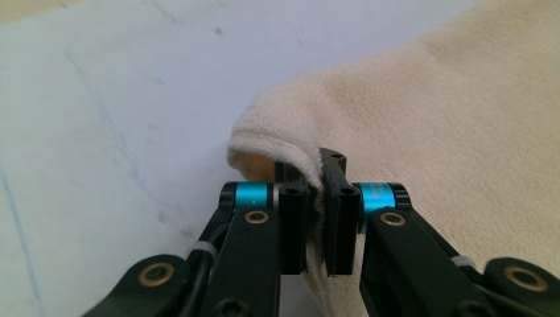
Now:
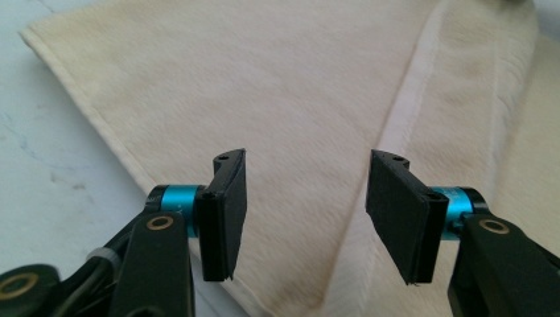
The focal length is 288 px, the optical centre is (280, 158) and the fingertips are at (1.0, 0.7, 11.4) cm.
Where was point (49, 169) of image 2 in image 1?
[157, 206]
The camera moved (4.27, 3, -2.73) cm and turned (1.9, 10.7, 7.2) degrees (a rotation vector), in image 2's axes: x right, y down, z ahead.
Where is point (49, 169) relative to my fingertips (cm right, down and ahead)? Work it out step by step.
Same point in image 1: (157, 206)
Lens distortion: small
Without the rotation = (157, 206) rotated by (-1.9, -10.7, -7.2) degrees = (95, 242)
Shift in y = 242 - 169 = 73 px
Pixels from centre = 242 - 158 = 84 px
Depth = (focal length * move down - pixels from centre * move ahead) / shift = (288 * 3 - 84 * (-2.73)) / 73 = (864 - (-229.32)) / 73 = 1093.32 / 73 = 15.0 cm
Right of the camera ~ -12.2 cm
Down from the camera ~ 0.6 cm
From the fingertips = (right, down, depth) - fingertips = (-12.2, 0.6, 15.0) - (1.0, 0.7, 11.4) = (-13.2, -0.1, 3.6) cm
Is that point where the fingertips would close? no
